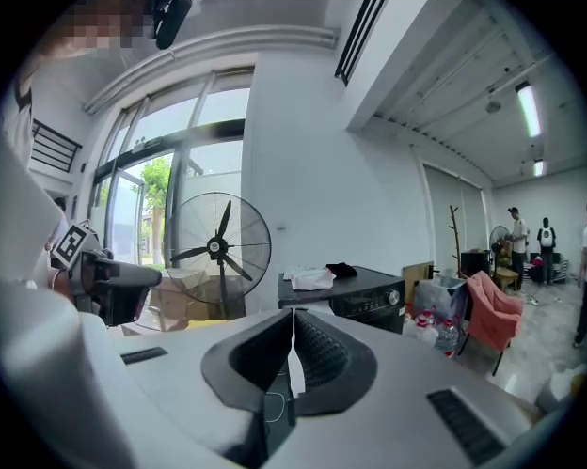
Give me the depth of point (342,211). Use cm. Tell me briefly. The camera is separated from point (342,211) by 134.0 cm.
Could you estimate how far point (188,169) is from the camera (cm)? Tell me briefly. Measured from the camera, point (188,169) is 155.3 cm away.
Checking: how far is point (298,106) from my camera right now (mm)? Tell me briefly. In camera coordinates, point (298,106) has a depth of 1392 mm.
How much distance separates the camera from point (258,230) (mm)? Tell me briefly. Point (258,230) has a depth from the camera of 1027 mm.
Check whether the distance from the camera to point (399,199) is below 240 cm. yes
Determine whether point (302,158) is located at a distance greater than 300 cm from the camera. no
